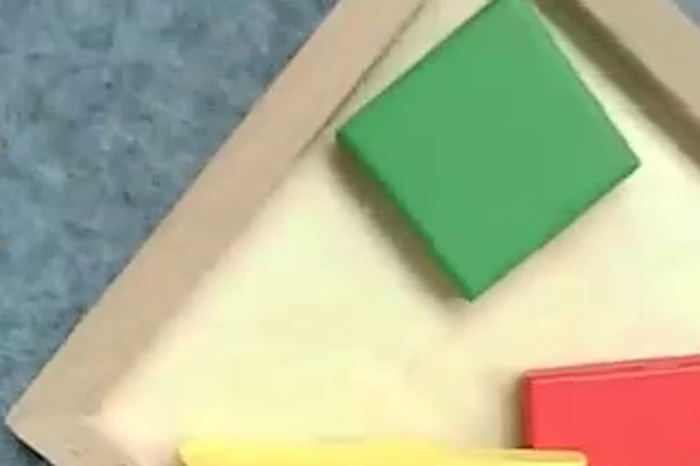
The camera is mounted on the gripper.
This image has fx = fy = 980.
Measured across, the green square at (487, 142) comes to 35 mm.
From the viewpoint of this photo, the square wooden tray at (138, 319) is 166 mm away.
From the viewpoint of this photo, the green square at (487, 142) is 155 mm away.
